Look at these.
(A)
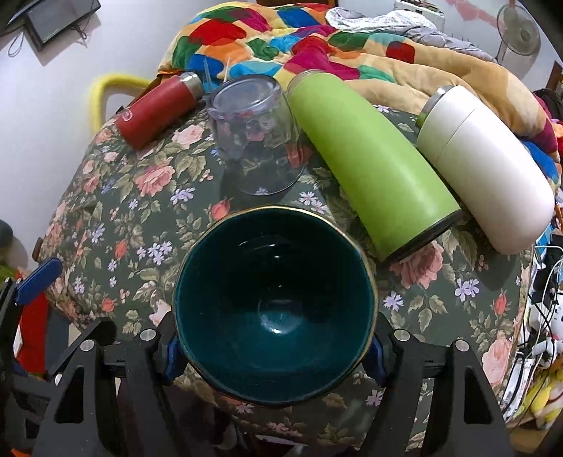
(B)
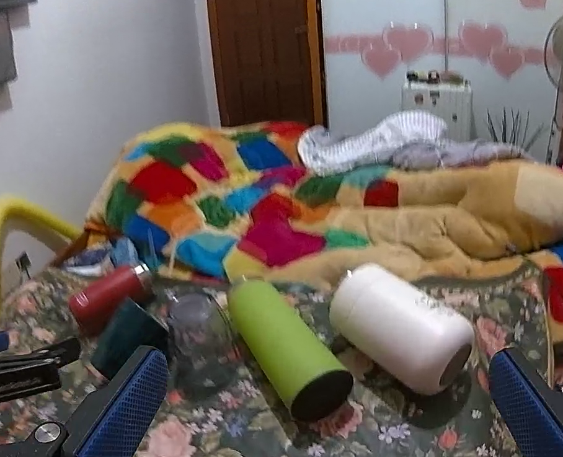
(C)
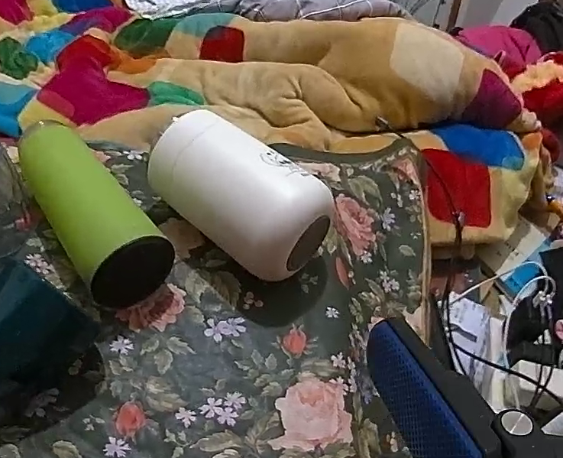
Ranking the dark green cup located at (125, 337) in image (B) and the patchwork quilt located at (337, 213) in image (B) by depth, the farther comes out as the patchwork quilt.
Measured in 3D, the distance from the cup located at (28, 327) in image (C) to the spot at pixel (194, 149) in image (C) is 172mm.
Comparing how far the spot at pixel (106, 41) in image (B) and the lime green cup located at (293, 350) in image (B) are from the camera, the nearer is the lime green cup located at (293, 350) in image (B).
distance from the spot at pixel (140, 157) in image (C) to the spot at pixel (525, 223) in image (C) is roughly 694mm
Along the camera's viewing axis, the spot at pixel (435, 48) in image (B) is 1810mm out.
